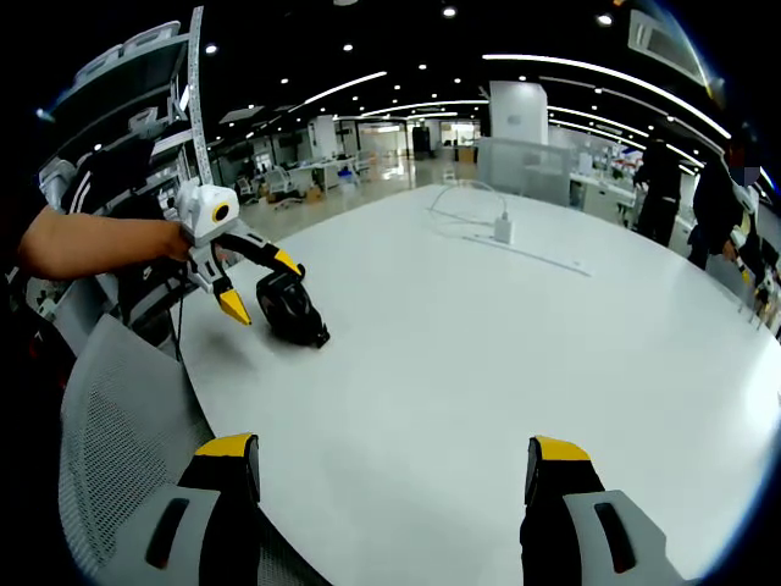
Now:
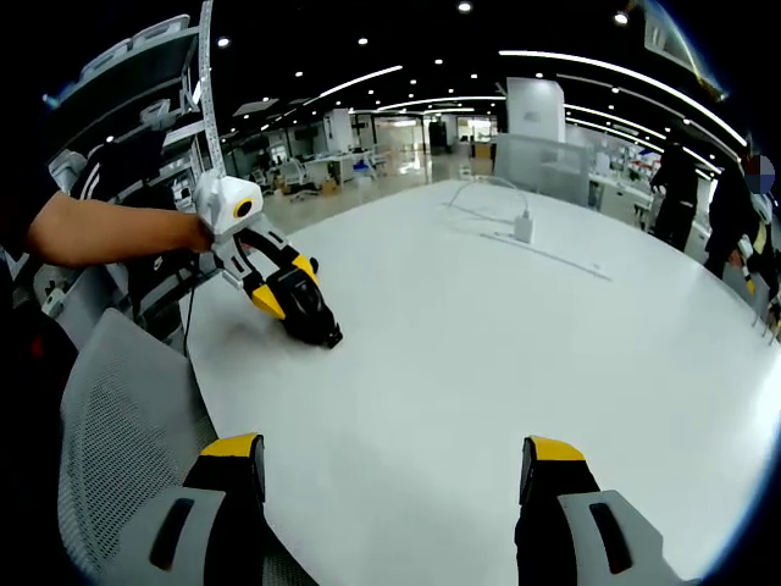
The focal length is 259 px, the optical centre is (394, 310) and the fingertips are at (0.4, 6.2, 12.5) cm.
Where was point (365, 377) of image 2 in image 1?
[353, 376]
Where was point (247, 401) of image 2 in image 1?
[241, 402]
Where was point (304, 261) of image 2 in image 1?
[293, 267]
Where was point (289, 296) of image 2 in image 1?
[279, 299]
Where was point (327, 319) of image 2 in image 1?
[315, 320]
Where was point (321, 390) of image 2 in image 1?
[312, 389]
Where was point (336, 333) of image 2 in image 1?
[323, 333]
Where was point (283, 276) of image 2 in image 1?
[273, 280]
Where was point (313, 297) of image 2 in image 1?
[301, 300]
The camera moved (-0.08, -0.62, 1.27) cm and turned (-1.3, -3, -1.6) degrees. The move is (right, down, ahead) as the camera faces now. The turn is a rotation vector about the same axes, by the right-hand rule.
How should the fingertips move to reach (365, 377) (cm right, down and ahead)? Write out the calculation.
In image 1: (353, 376)
Lens distortion: small
Without the rotation = (353, 376) rotated by (1.3, 3, 1.6) degrees = (365, 368)
Shift in y = 368 - 377 = -9 px, too small to triangulate
Estimated depth: about 25.6 cm
Right of the camera: about -2.9 cm
Down from the camera: about 6.9 cm
Offset = (right, down, depth) - fingertips = (-2.9, 6.9, 25.6) - (0.4, 6.2, 12.5) = (-3.3, 0.7, 13.1) cm
Between the fingers? no
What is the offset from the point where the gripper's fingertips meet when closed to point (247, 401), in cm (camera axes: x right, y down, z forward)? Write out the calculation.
In image 1: (241, 402)
Lens distortion: too large to triangulate
Estimated depth: about 23.7 cm
Right of the camera: about -16.0 cm
Down from the camera: about 9.9 cm
Offset = (right, down, depth) - fingertips = (-16.0, 9.9, 23.7) - (0.4, 6.2, 12.5) = (-16.4, 3.7, 11.2) cm
Between the fingers? no
